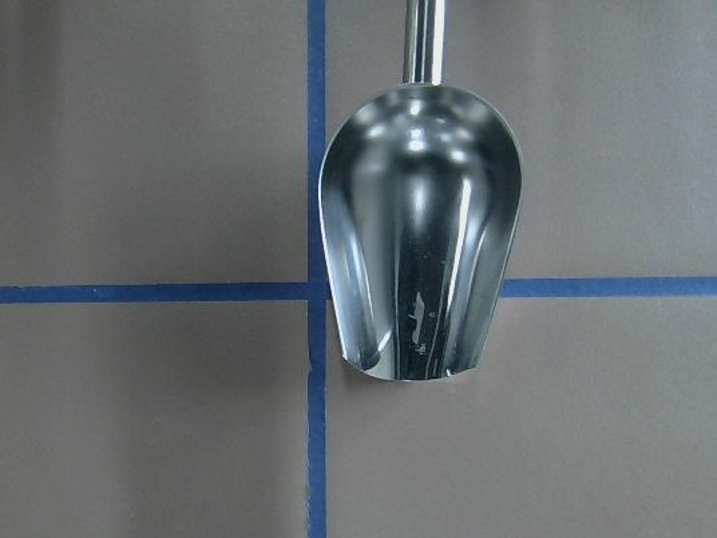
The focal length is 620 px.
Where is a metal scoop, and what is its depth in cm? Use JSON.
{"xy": [420, 170], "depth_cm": 29.9}
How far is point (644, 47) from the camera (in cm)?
32.9
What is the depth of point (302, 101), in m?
0.347
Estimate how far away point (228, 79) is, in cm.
35.1
